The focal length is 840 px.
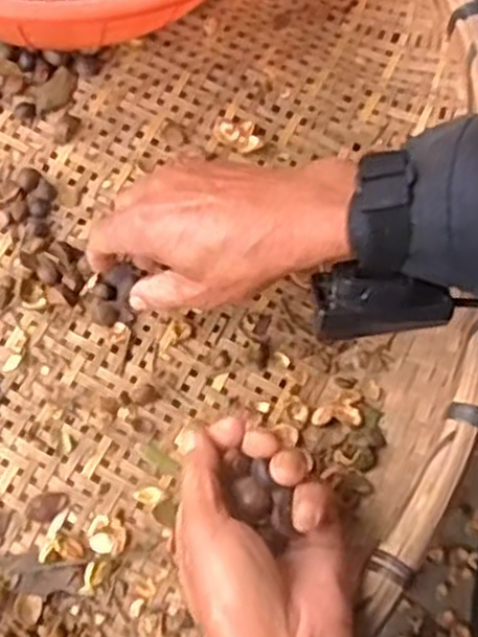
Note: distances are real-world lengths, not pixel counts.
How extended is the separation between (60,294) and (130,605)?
190 millimetres

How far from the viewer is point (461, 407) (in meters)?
0.464

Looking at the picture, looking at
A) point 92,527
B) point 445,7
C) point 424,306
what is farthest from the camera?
point 445,7

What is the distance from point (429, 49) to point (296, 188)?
22.8 centimetres

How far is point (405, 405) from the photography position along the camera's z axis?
0.527 metres

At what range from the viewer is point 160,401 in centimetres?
52.4

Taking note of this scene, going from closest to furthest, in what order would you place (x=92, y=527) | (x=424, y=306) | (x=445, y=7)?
(x=424, y=306) < (x=92, y=527) < (x=445, y=7)

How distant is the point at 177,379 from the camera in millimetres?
530

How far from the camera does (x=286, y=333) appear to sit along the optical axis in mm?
542

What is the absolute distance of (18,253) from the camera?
1.785 ft

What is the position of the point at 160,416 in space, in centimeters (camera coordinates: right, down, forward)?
(-4.9, 6.0, 52.1)

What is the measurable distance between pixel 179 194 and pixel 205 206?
0.020 metres

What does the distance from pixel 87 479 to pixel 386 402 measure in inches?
7.42

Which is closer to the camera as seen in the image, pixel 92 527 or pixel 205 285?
pixel 205 285

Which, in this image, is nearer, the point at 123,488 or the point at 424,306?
the point at 424,306

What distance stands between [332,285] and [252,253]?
4.8cm

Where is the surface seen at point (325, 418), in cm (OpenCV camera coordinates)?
(5.2, 6.0, 52.3)

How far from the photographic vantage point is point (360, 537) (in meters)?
0.493

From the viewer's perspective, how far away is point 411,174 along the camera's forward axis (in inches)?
15.86

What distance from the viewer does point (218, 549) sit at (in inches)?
15.69

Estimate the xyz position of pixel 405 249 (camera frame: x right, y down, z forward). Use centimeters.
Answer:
(7.9, -3.4, 40.9)

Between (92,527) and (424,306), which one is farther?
(92,527)

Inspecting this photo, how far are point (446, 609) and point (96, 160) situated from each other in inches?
24.96
